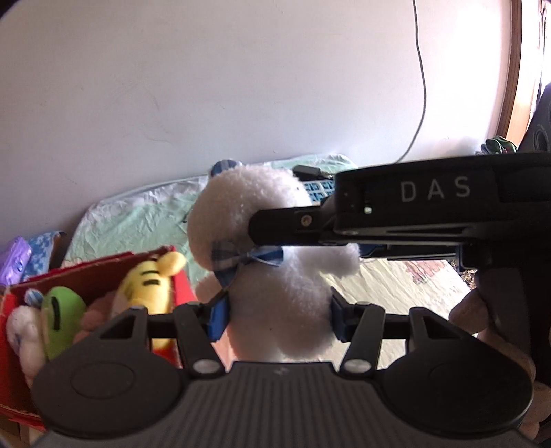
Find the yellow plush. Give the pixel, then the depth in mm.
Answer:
[152,286], 208 mm

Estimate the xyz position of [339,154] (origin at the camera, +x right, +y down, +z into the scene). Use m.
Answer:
(0.168, -0.228, 0.746)

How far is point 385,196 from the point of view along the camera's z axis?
0.07m

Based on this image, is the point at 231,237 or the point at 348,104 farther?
the point at 348,104

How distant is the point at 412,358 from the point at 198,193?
2.023 ft

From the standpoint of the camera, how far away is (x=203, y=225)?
133mm

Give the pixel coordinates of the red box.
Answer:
(93,276)

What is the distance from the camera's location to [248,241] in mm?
124

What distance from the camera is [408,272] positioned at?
40.2cm

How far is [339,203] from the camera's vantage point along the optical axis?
75 millimetres

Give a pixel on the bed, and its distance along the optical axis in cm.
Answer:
[396, 286], 38.2 cm

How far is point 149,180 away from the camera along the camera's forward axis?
24.89 inches

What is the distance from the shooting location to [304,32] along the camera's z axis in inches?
20.05

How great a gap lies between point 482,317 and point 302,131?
0.69 meters

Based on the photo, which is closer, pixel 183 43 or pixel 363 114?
pixel 183 43

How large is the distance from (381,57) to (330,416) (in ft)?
2.72

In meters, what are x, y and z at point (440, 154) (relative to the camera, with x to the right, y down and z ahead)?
(0.655, -0.313, 0.894)

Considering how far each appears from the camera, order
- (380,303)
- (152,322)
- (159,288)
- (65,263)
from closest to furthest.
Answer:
(152,322) → (159,288) → (380,303) → (65,263)

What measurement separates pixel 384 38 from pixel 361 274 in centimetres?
67.6

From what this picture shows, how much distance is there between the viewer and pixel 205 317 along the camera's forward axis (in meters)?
0.10
